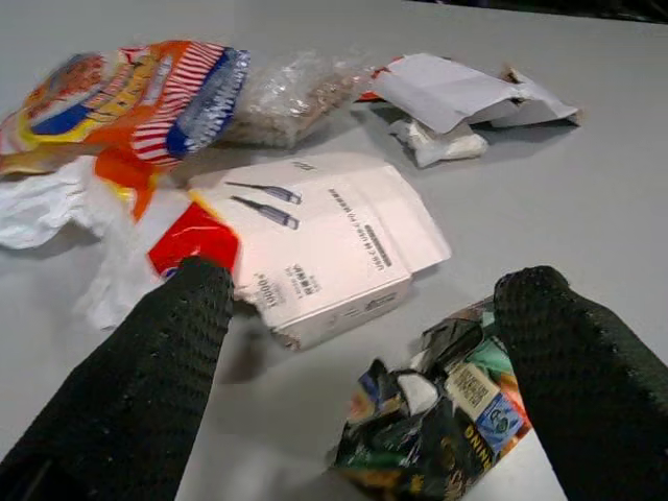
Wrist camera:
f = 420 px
the crumpled dark wrapper at column 438, row 419 z-depth	0.120 meters
orange striped snack bag in view	true
more remote of point column 318, row 363 and point column 545, row 329	point column 318, row 363
farther of point column 628, row 354 and point column 251, row 270	point column 251, row 270
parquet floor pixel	no parquet floor visible
